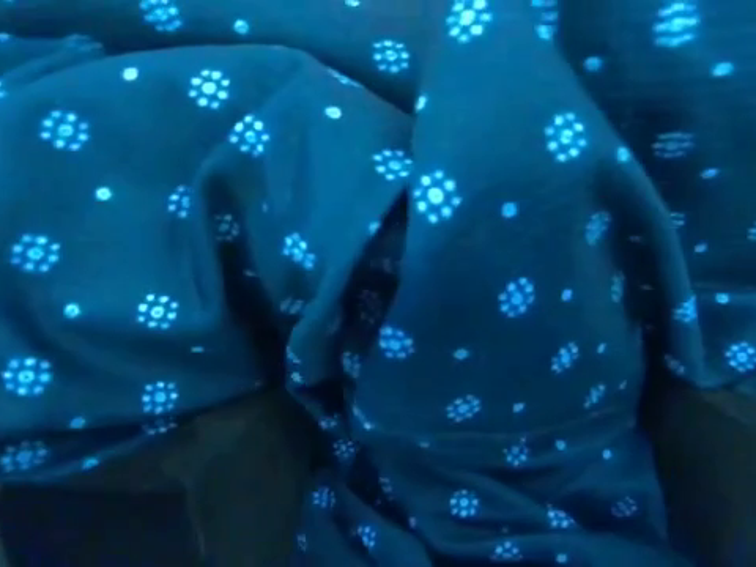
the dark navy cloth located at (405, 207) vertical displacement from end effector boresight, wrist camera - Up 4.0 cm
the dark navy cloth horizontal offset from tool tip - Left 1.5 cm
